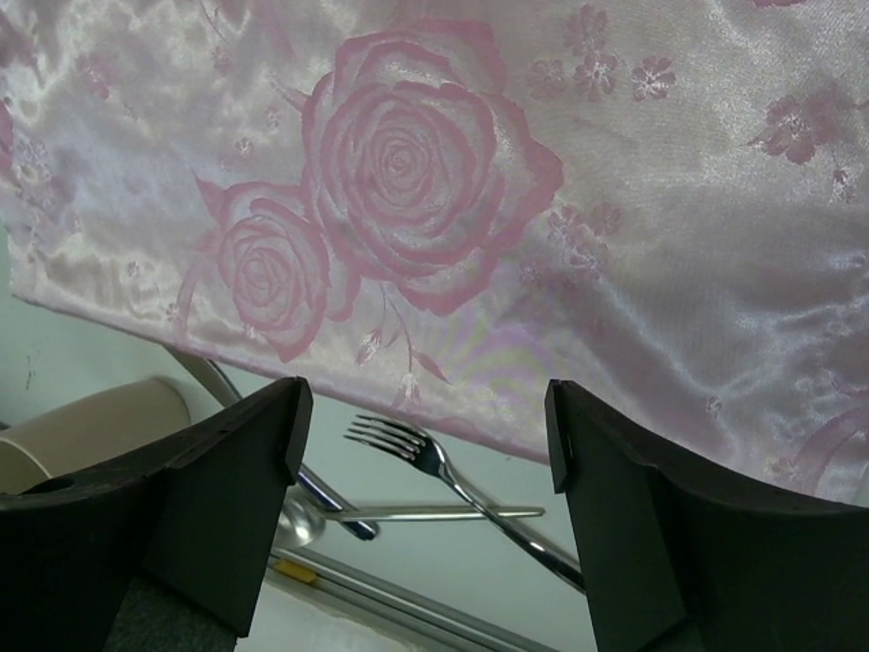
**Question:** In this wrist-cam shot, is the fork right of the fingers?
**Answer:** no

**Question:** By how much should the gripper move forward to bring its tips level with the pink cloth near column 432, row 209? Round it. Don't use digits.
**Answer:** thirteen centimetres

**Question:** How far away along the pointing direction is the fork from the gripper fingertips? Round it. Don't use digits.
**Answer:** seven centimetres

